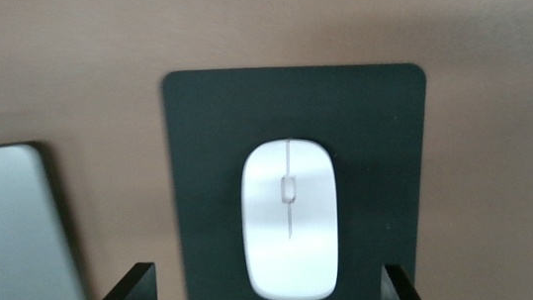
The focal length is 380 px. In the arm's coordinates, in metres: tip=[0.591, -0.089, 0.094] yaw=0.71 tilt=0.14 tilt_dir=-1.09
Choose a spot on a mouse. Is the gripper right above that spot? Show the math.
Mouse: at (290, 221)
Where the gripper would land: (279, 215)
Gap right in the image ~ 0.007 m
Gap up in the image ~ -0.004 m
Image right, in the arm's axes = (cos(yaw), sin(yaw)) = (cos(0.71), sin(0.71)) = (0.758, 0.652)
Image up, in the arm's axes = (-sin(yaw), cos(yaw)) = (-0.652, 0.758)
Move = gap right * image right + gap up * image up = 0.007 * (0.758, 0.652) + (-0.004) * (-0.652, 0.758) = (0.008, 0.002) m
Target = tip + move = (0.591, -0.089) + (0.008, 0.002) = (0.599, -0.087) m
Length of the move = sqrt(0.008**2 + 0.002**2) = 0.008 m
Lined up (within 0.02 m)? 0.008 < 0.02, so yes
